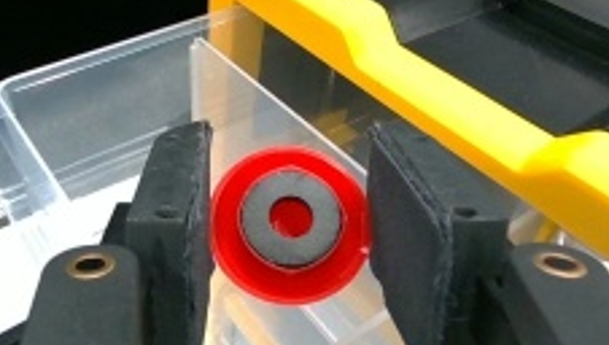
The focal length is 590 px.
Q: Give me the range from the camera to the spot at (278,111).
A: Roughly 0.174 meters from the viewpoint.
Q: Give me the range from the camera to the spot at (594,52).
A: Roughly 0.183 meters from the viewpoint.
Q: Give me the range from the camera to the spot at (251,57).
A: Roughly 0.225 meters from the viewpoint.
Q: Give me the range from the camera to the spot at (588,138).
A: Roughly 0.136 meters from the viewpoint.
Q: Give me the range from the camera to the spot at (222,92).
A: Roughly 0.195 meters from the viewpoint.
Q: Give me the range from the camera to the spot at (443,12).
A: Roughly 0.185 meters from the viewpoint.
